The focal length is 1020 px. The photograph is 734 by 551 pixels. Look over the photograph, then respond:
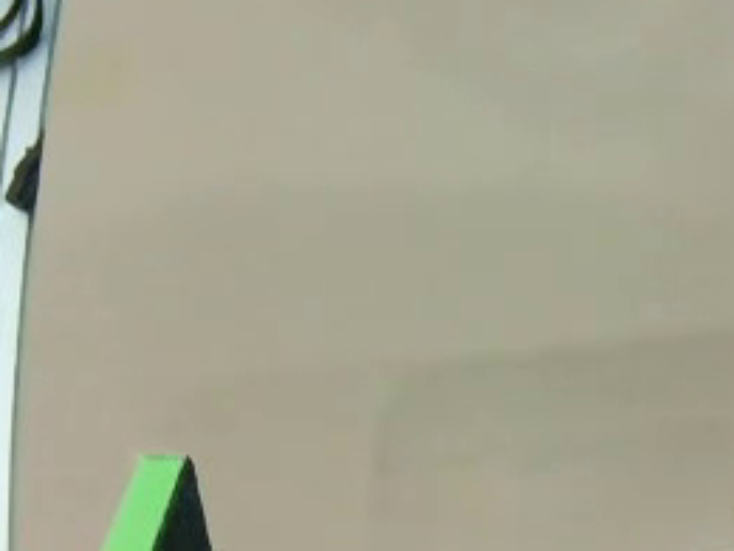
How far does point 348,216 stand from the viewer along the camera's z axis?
0.513 metres

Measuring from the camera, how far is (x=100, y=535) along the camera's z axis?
48.3 cm

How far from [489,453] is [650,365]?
3.30 inches

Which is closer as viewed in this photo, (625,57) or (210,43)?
(625,57)

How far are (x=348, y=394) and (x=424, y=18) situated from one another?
0.207m

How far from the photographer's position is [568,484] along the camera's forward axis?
1.479 feet

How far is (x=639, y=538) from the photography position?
1.433 feet

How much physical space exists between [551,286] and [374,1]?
7.51 inches

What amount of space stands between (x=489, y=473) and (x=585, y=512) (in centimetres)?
4.7

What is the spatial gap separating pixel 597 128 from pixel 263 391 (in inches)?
8.23

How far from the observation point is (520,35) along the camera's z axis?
0.530 meters

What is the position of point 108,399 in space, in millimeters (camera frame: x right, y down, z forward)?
(-130, 63, 505)

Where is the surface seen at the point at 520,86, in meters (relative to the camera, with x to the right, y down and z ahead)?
(0.078, -0.097, 0.520)

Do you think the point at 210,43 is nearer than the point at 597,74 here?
No

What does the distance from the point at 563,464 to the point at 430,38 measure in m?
0.234

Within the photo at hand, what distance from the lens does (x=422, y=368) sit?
1.578 feet

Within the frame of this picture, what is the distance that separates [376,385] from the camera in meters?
0.482

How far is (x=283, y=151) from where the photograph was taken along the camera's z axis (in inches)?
20.95

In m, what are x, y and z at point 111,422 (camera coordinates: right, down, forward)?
(-0.127, 0.074, 0.501)

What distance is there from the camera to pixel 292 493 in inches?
18.64
